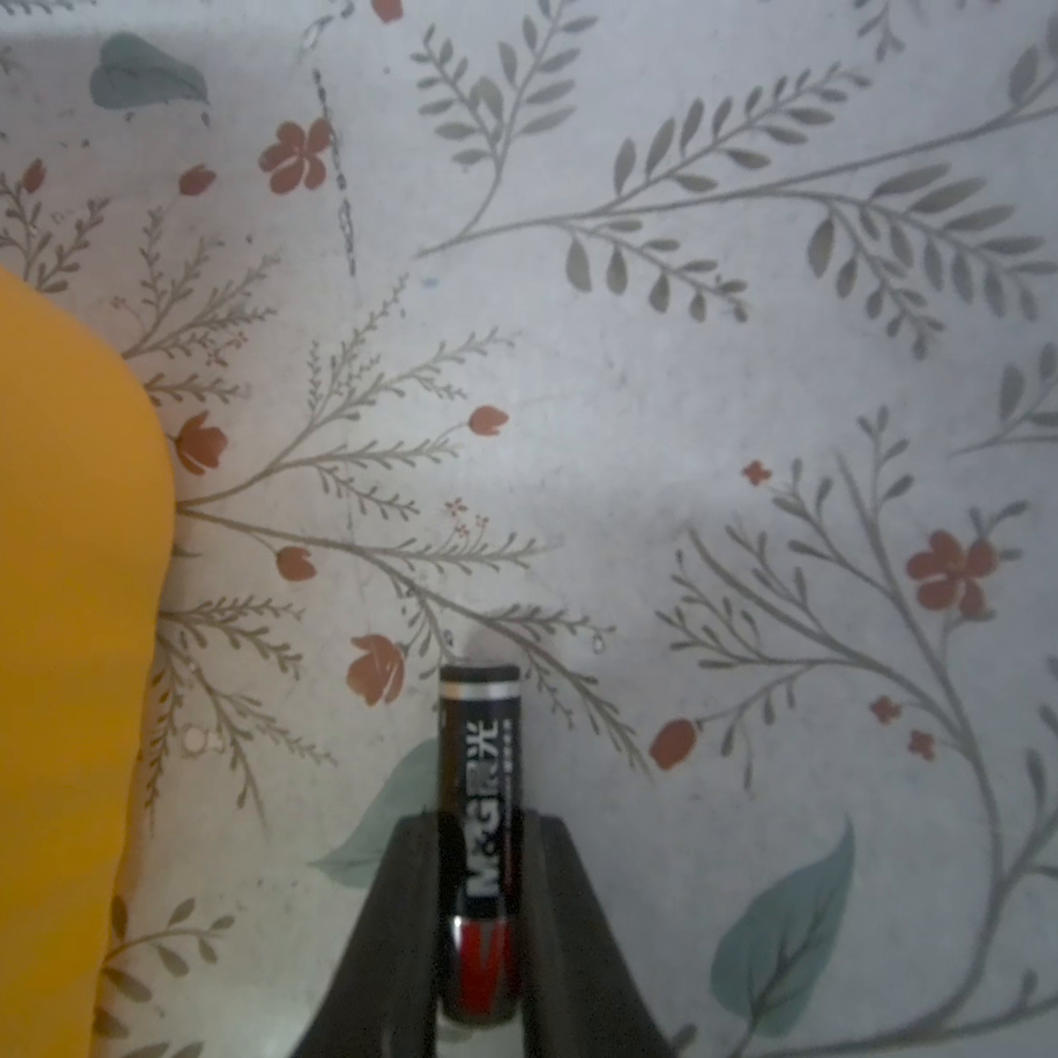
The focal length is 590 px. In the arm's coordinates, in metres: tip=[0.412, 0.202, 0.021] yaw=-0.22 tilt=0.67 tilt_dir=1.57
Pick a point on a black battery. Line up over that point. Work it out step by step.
Black battery: at (477, 689)
Going straight down, the gripper lands at: (482, 855)
Gap right in the image ~ 0.002 m
Gap up in the image ~ 0.025 m
Image right, in the arm's axes = (cos(yaw), sin(yaw)) = (cos(-0.22), sin(-0.22)) = (0.976, -0.218)
Image up, in the arm's axes = (-sin(yaw), cos(yaw)) = (0.218, 0.976)
Move = gap right * image right + gap up * image up = 0.002 * (0.976, -0.218) + 0.025 * (0.218, 0.976) = (0.007, 0.024) m
Target = tip + move = (0.412, 0.202) + (0.007, 0.024) = (0.419, 0.226) m
Distance to move = sqrt(0.007**2 + 0.024**2) = 0.025 m
Lined up before moving (within 0.02 m)? 0.025 >= 0.02, so no
